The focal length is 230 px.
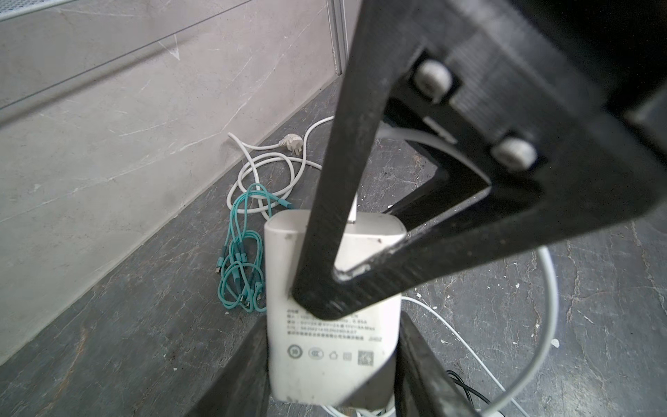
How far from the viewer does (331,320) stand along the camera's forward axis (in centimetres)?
7.1

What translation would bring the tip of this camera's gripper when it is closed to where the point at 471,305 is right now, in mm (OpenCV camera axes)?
(158, 64, 172)

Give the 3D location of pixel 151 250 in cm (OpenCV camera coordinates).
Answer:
(-30.6, 8.3, 39.1)

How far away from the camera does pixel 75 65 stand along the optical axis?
0.30 m

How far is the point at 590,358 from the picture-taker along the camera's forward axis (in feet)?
0.73

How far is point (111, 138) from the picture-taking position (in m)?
0.36

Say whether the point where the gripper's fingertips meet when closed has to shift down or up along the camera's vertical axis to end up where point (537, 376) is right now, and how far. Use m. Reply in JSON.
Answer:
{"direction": "down", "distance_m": 0.107}

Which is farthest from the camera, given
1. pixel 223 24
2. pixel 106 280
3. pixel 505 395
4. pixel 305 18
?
pixel 305 18

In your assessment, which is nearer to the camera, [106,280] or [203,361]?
[203,361]

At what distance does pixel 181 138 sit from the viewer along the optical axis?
0.44 m

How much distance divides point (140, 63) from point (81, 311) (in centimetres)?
35.6

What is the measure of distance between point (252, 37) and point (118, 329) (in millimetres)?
527

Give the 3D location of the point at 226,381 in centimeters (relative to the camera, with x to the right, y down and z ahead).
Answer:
(-3.0, 4.8, 6.6)

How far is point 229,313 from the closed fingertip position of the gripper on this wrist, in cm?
26.5

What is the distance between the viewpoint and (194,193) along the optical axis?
476mm

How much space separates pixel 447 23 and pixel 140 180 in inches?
19.95

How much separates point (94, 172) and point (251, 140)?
0.28 metres

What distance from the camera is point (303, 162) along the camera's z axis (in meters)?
0.45

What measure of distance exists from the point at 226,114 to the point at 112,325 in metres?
0.38

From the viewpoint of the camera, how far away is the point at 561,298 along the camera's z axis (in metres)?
0.26

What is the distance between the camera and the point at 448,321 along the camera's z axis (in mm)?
260

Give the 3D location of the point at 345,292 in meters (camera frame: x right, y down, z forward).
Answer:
(0.003, 0.025, 0.067)

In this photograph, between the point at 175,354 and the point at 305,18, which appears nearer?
the point at 175,354

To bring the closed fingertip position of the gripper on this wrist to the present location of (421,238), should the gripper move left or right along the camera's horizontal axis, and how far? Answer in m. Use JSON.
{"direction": "right", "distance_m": 0.024}

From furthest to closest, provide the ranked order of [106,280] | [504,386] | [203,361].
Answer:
1. [106,280]
2. [203,361]
3. [504,386]

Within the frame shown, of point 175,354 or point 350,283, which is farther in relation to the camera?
point 175,354

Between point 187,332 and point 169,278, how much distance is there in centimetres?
9.6
